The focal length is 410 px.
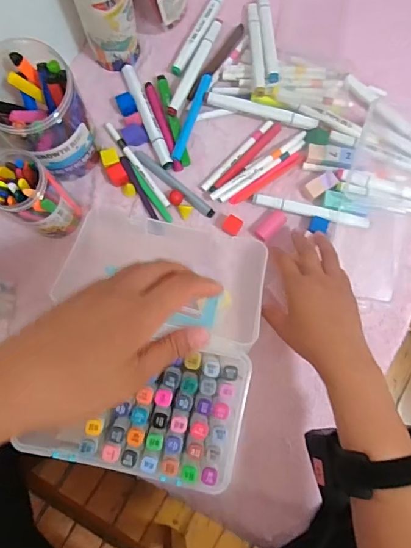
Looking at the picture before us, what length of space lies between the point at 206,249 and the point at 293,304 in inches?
5.40

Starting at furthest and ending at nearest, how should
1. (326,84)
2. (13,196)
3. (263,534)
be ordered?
(326,84) → (263,534) → (13,196)

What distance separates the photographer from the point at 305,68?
0.545 metres

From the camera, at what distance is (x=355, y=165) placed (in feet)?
1.726

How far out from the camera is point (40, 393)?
0.749ft

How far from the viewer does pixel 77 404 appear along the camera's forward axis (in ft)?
0.784

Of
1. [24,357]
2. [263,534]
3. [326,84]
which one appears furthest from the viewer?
[326,84]

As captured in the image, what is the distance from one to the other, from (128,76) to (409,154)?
37.2 centimetres

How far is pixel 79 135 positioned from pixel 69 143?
0.014m

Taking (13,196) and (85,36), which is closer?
(13,196)

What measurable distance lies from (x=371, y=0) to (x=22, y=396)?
676 millimetres

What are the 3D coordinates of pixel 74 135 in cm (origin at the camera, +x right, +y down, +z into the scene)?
(-14.1, -14.9, 44.6)

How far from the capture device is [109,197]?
0.524m

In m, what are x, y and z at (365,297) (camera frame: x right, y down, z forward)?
(0.200, 0.029, 0.516)

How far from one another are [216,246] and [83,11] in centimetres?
30.7

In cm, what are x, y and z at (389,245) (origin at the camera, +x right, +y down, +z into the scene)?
(23.0, -3.6, 51.7)

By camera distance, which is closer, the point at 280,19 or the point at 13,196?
the point at 13,196

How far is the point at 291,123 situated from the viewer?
0.534m

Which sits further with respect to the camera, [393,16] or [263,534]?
[393,16]

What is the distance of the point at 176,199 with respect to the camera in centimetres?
52.1

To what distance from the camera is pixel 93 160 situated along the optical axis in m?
0.525

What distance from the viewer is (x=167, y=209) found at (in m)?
0.520

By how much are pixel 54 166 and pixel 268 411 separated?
38.8cm
